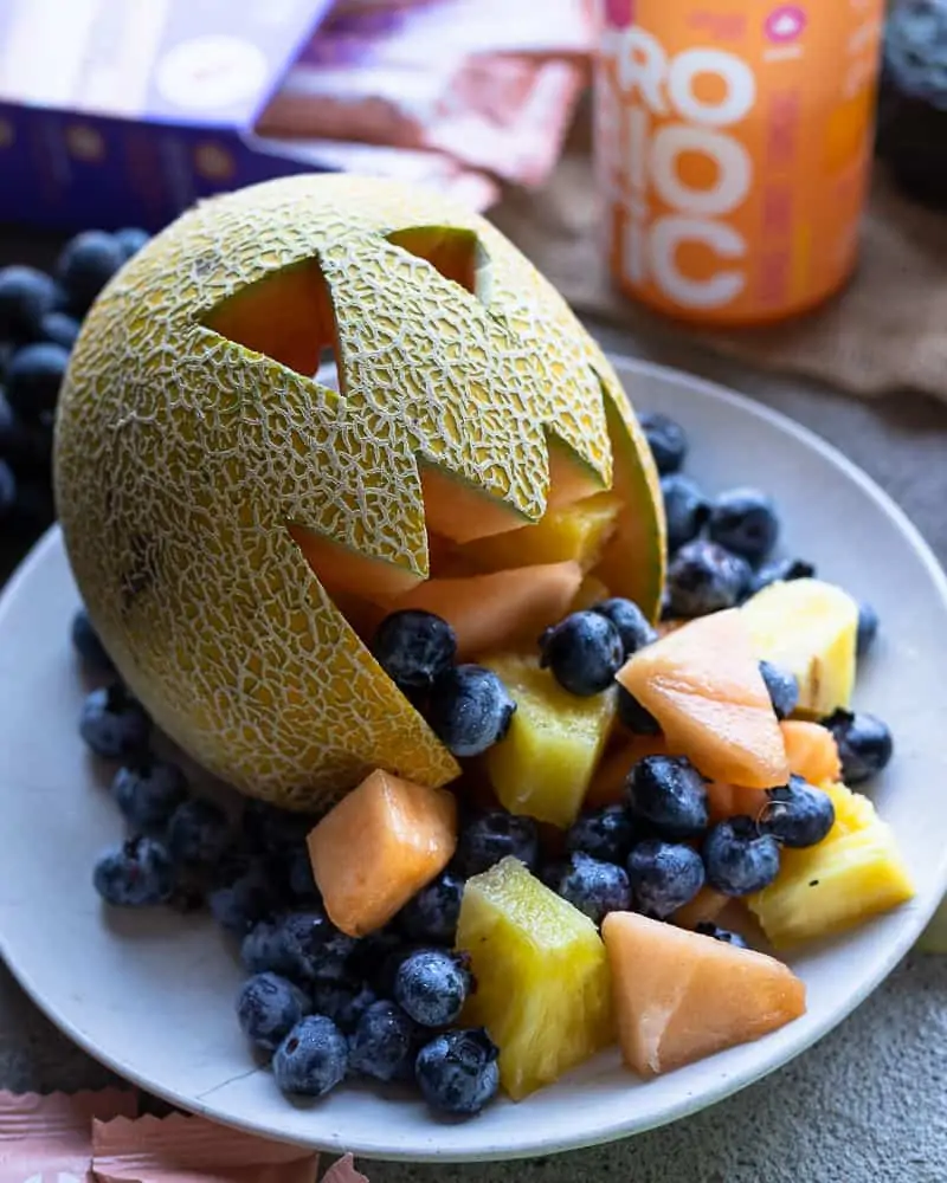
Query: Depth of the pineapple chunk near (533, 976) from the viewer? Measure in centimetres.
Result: Looks like 45.6 cm.
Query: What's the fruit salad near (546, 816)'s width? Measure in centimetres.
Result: It's about 16.4 cm across.
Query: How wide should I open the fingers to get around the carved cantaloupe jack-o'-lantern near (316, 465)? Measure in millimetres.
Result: Around 131 mm, I'd say.
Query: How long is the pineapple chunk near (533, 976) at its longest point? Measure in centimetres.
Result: close to 4.4 cm
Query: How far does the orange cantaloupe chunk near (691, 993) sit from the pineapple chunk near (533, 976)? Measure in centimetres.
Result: Around 3.1 cm.
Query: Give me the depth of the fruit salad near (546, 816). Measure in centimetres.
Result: Approximately 48.9 cm.
